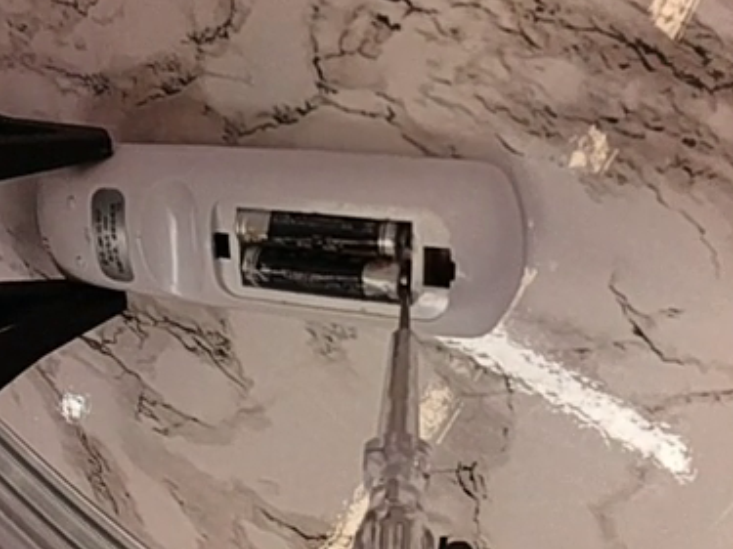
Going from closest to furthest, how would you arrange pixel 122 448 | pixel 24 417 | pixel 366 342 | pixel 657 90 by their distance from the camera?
1. pixel 657 90
2. pixel 366 342
3. pixel 122 448
4. pixel 24 417

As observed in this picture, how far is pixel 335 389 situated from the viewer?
20.2 cm

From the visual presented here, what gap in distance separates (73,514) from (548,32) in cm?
28.2

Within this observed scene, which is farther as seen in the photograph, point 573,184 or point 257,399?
point 257,399

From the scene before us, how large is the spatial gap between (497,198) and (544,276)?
0.027 m

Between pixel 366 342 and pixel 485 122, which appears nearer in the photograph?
pixel 485 122

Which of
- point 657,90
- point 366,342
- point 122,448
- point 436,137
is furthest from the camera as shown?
point 122,448

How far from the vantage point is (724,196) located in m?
0.145

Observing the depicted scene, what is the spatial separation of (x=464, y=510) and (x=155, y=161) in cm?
13.7

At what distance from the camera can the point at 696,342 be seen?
0.158 metres

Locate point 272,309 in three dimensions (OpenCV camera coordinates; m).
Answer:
(-0.025, 0.009, 0.178)

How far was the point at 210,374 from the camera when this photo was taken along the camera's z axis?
0.220 metres

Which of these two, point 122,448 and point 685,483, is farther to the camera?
point 122,448

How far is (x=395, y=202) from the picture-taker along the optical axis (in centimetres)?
15.6

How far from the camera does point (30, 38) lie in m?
0.210

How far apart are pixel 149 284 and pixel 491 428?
104 mm

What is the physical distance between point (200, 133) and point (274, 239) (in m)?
0.052

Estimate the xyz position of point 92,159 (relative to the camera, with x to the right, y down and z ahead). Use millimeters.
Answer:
(-78, -32, 179)

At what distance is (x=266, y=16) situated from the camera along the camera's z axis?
0.175 m

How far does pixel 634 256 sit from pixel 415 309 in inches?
2.20

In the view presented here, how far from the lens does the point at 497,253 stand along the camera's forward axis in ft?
0.507

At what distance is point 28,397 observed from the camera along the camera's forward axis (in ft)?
0.880

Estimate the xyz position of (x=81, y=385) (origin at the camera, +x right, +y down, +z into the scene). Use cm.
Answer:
(-11.3, 4.5, 25.0)
